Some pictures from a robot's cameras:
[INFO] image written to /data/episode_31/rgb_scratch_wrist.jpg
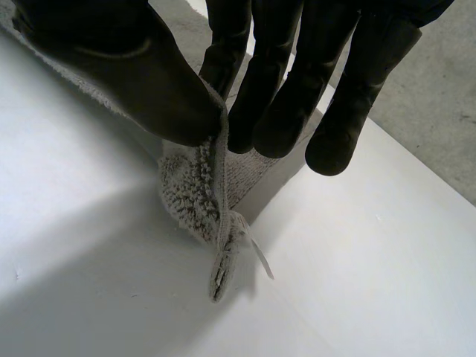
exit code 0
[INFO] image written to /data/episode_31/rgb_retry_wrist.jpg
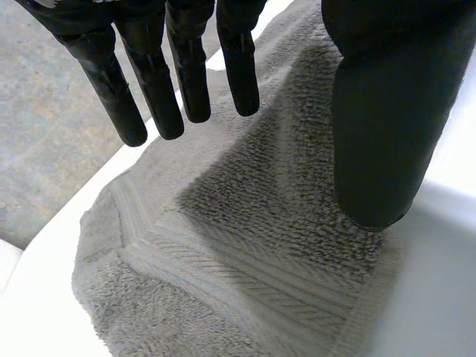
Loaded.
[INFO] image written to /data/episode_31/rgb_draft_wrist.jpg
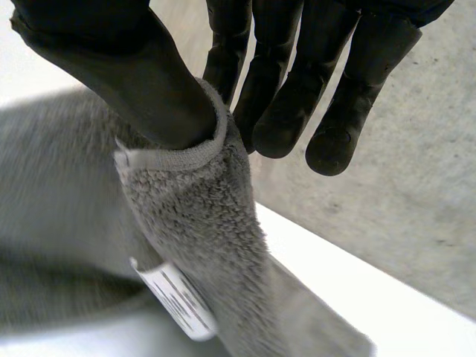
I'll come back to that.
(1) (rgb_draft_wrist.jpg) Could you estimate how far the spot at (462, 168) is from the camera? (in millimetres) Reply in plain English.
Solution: It's about 526 mm away.
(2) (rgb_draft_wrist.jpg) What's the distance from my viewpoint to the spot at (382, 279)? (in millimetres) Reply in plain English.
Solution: It's 555 mm away.
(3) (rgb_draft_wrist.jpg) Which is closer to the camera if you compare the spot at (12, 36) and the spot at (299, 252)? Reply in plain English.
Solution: The closer one is the spot at (299, 252).
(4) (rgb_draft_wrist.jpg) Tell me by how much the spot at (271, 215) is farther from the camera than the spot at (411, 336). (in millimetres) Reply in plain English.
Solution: Approximately 253 mm.
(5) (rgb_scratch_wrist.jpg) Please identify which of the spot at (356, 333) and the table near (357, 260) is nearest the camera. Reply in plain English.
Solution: The spot at (356, 333) sits closer.
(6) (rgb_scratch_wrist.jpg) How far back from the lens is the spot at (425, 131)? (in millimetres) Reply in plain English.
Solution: The depth is 576 mm.
